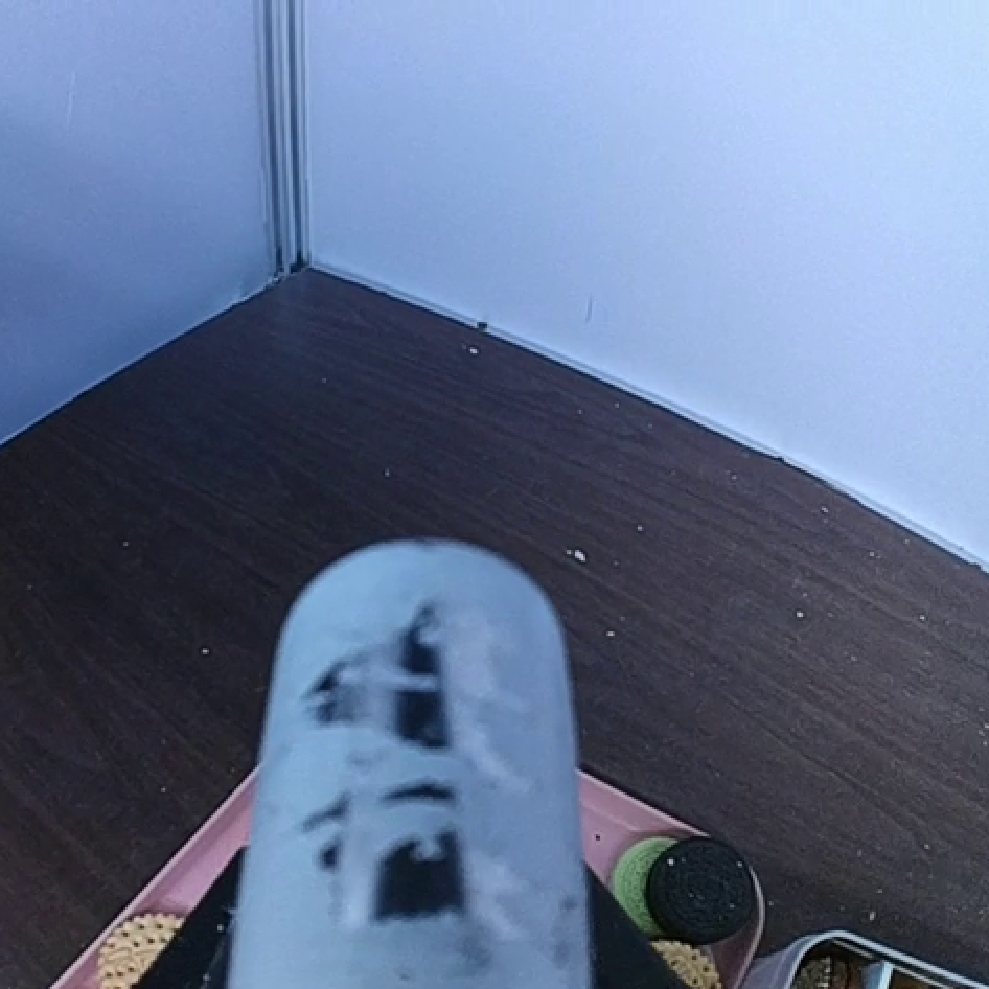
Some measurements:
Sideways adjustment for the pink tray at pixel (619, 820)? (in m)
0.095 to the right
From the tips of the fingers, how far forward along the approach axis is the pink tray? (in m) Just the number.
0.134
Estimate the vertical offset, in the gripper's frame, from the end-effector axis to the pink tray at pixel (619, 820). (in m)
0.152 down
